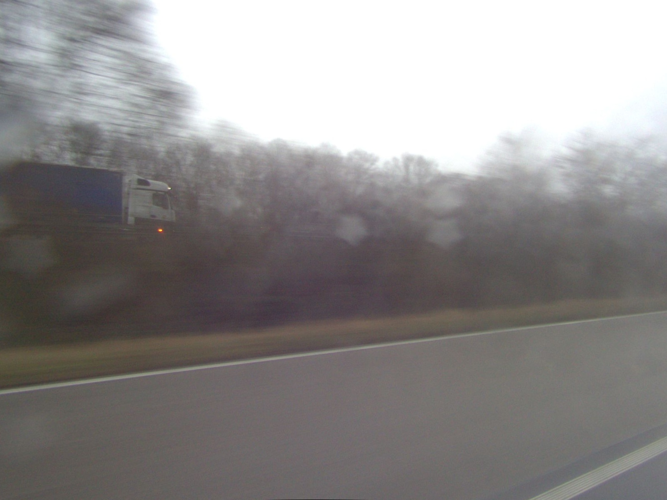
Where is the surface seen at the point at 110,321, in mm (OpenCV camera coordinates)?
(-5244, 1617, 9468)

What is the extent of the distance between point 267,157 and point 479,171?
332 inches

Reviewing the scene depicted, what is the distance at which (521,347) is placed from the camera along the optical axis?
22.1ft

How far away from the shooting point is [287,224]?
37.2 ft

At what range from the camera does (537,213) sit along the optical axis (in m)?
19.4

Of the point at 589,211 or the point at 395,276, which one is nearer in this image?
the point at 395,276

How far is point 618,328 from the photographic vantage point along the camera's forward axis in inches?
344

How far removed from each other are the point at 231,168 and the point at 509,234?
34.6 feet

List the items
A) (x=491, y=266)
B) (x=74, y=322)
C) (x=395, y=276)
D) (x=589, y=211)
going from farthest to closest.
(x=589, y=211) → (x=491, y=266) → (x=395, y=276) → (x=74, y=322)

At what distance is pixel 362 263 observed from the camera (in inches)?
485

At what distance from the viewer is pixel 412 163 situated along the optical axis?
13.8m

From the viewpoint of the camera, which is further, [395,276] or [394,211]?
[394,211]

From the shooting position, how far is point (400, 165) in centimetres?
1364

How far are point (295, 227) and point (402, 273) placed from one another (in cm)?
556

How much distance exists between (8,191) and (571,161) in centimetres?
2126

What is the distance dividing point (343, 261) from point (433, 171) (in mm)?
5046

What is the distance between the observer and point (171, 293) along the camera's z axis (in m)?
9.95

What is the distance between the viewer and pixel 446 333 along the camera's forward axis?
7602 millimetres

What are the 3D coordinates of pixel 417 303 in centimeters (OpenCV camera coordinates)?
(283, 175, 1399)

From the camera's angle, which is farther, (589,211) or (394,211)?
(589,211)

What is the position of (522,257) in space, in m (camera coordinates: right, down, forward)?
(7.33, 0.29, 16.24)

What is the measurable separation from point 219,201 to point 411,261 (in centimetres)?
592

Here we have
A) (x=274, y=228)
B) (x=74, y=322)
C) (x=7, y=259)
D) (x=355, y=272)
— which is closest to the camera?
(x=7, y=259)
